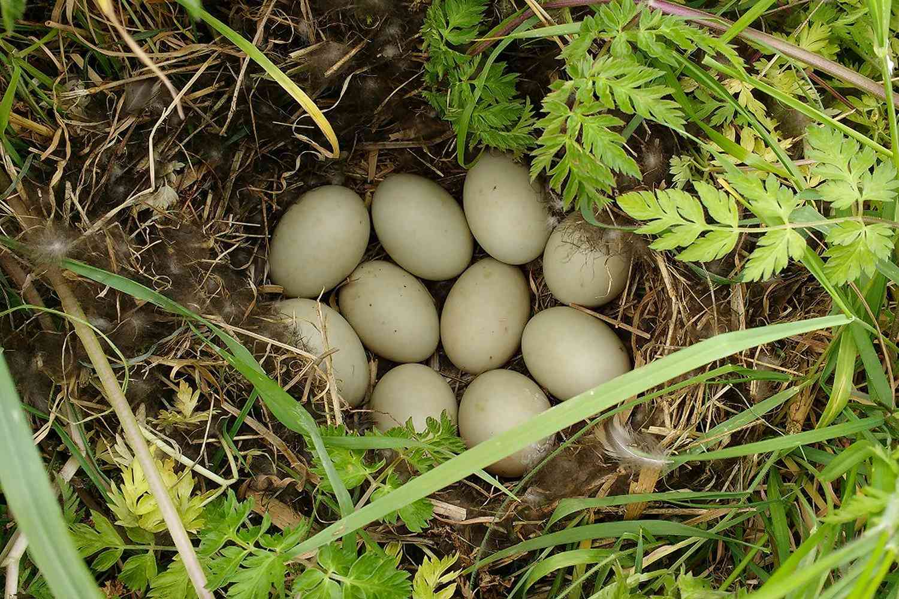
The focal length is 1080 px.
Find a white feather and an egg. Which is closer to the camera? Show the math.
White feather: at (632, 447), depth ~ 51.4 cm
Egg: at (485, 316), depth ~ 57.7 cm
Depths: 51.4 < 57.7
Closer: white feather
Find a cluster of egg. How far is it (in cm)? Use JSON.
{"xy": [467, 305], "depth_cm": 58.1}
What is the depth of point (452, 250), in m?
0.59
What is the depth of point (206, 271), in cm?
52.0
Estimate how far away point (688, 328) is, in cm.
52.5
